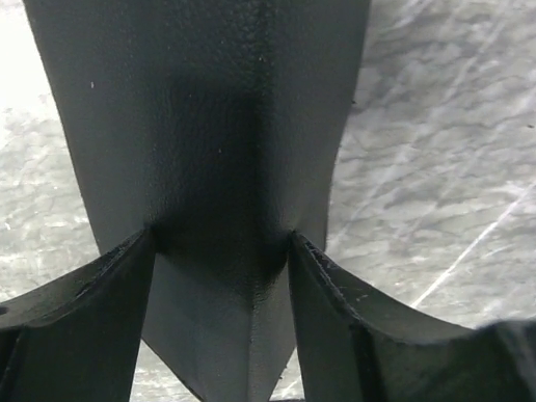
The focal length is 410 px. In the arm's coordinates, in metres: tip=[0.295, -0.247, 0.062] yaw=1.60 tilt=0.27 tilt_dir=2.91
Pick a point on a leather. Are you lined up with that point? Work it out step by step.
Leather: at (201, 59)
Where the gripper would land: (221, 239)
Offset right in the image ≈ -0.004 m
Offset up in the image ≈ 0.067 m
Image right, in the arm's axes = (cos(yaw), sin(yaw)) = (cos(1.60), sin(1.60)) = (-0.029, 1.000)
Image up, in the arm's axes = (-sin(yaw), cos(yaw)) = (-1.000, -0.029)
Move = offset right × image right + offset up × image up = -0.004 × (-0.029, 1.000) + 0.067 × (-1.000, -0.029) = (-0.067, -0.006) m
New position = tip + move = (0.295, -0.247) + (-0.067, -0.006) = (0.228, -0.253) m
Distance to move = √((-0.067)² + (-0.006)²) = 0.067 m
Lined up (within 0.02 m)? 0.067 ≥ 0.02, so no
